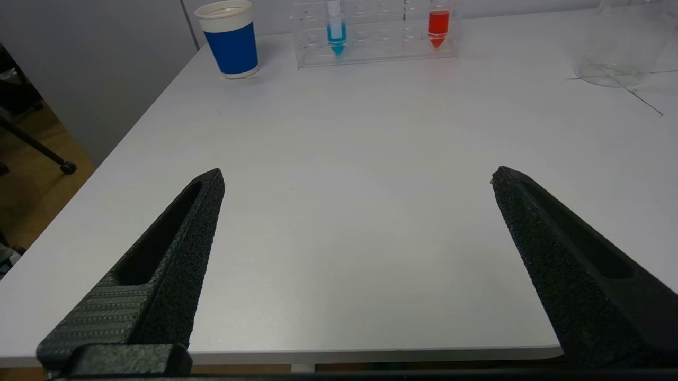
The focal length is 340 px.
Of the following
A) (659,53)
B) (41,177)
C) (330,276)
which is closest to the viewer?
(330,276)

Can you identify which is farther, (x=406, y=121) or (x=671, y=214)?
(x=406, y=121)

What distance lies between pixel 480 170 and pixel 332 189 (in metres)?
0.136

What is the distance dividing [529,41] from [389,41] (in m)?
0.214

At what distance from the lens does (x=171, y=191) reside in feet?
1.085

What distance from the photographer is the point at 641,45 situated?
37.5cm

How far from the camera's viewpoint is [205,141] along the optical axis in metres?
0.390

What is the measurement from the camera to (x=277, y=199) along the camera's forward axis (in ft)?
1.010

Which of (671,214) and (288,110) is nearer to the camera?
(671,214)

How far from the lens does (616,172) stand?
29.1cm

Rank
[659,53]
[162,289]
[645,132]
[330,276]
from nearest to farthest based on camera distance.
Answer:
1. [162,289]
2. [330,276]
3. [645,132]
4. [659,53]

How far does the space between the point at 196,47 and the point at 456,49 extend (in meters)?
0.553

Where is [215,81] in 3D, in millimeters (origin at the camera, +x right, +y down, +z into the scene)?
(-179, -160, 508)

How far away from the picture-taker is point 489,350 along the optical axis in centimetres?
19.9

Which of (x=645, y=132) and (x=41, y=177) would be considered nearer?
(x=645, y=132)

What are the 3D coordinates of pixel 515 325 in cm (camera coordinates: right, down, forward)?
(10.9, 8.3, 20.6)

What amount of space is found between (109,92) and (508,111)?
89.2cm

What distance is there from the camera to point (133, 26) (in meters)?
0.716

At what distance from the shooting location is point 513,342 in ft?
0.653

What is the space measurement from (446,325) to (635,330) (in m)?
0.162

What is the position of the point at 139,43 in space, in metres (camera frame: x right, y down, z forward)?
(-0.431, -0.318, 0.743)

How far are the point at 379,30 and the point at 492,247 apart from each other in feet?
1.241

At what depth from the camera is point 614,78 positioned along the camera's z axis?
1.293 ft
